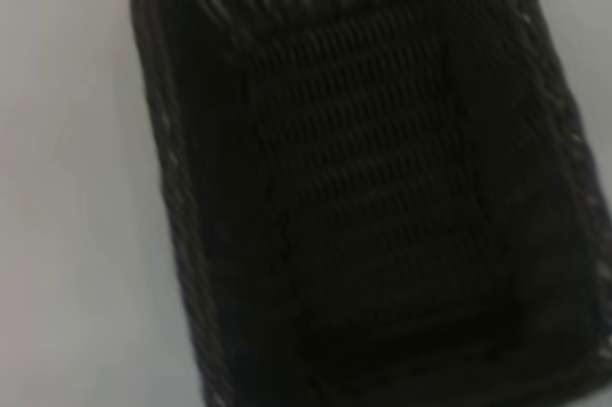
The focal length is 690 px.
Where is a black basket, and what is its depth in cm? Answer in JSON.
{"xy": [396, 250], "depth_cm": 41.1}
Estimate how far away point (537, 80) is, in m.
0.322
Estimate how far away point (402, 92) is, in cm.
42.7
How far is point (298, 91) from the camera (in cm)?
43.6
